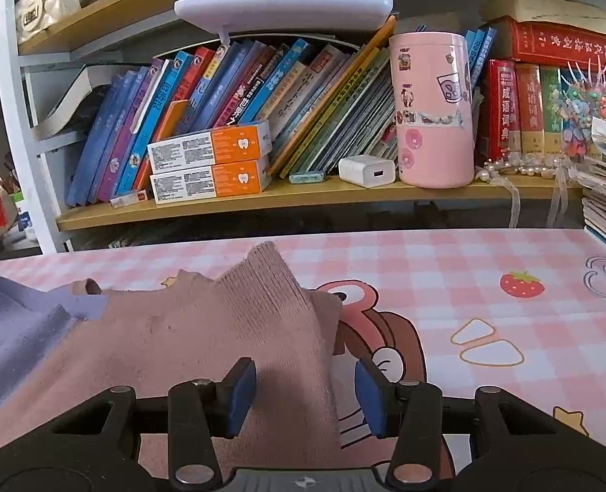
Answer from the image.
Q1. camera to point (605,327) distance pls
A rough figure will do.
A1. 19 centimetres

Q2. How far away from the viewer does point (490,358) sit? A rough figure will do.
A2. 19 centimetres

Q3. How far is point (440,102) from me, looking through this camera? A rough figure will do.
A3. 33 centimetres

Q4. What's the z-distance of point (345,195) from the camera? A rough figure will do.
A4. 41 centimetres

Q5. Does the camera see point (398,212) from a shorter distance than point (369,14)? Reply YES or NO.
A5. NO

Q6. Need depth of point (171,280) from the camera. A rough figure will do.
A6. 34 centimetres

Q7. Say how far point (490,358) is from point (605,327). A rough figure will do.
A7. 10 centimetres

